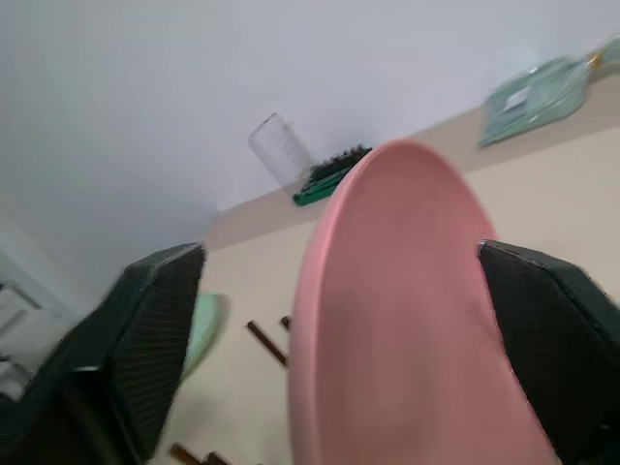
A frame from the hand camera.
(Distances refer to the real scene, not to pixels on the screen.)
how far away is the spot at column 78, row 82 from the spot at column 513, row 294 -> 105.5 centimeters
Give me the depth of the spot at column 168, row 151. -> 92.8 centimeters
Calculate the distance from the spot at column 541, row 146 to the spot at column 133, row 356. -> 46.9 centimeters
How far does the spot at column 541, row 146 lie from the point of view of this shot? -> 41.5 centimeters
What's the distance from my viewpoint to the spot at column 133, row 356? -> 6.2 centimeters
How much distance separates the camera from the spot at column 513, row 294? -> 8.5 centimeters
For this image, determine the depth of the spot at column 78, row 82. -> 88.9 centimeters
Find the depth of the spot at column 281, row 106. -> 75.3 centimeters
